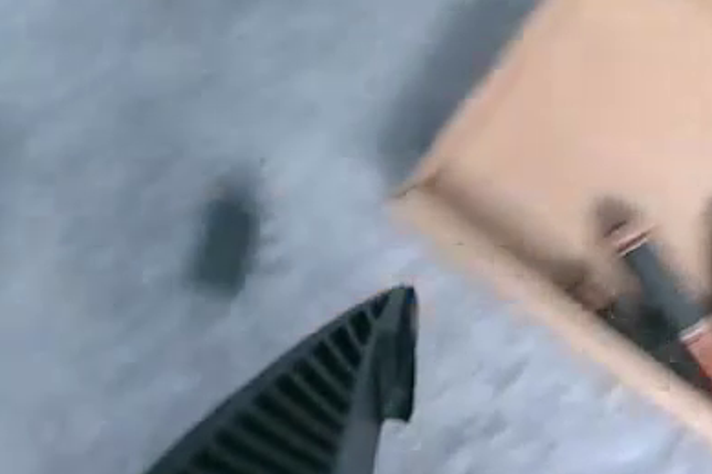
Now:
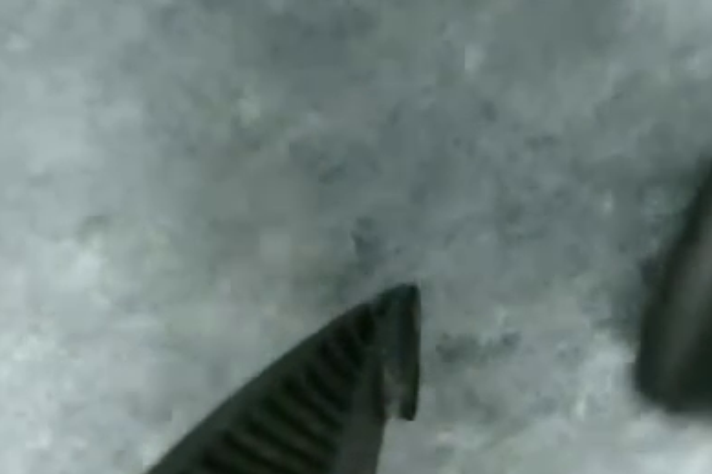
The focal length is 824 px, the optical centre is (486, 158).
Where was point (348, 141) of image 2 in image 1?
[87, 211]
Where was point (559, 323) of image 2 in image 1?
[175, 276]
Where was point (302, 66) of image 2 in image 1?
[70, 183]
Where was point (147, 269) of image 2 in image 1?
out of view
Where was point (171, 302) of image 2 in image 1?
[5, 285]
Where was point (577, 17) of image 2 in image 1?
[180, 157]
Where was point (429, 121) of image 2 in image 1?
[121, 200]
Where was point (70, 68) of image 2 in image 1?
out of view
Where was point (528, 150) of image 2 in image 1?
[161, 208]
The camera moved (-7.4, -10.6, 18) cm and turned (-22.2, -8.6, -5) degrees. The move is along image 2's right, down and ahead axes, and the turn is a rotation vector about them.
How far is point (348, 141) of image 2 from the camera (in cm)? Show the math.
Match in image 1: (87, 211)
Lens distortion: small
Without the rotation = (87, 211) rotated by (22.2, 8.6, 5) degrees = (224, -142)
Parallax in y = -142 - 141 = -283 px
Pixels from centre = -142 - 158 = -300 px
Depth = (focal length * move down - pixels from centre * move ahead) / parallax = (824 * (-10.6) - (-300) * 18) / (-283) = (-8734.4 - (-5400)) / (-283) = -3334.4 / (-283) = 11.8 cm
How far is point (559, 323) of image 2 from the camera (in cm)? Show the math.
Match in image 1: (175, 276)
Lens distortion: small
Without the rotation = (175, 276) rotated by (22.2, 8.6, 5) degrees = (310, -69)
Parallax in y = -69 - 323 = -392 px
Pixels from centre = -69 - 158 = -227 px
Depth = (focal length * move down - pixels from centre * move ahead) / parallax = (824 * (-10.6) - (-227) * 18) / (-392) = (-8734.4 - (-4086)) / (-392) = -4648.4 / (-392) = 11.9 cm
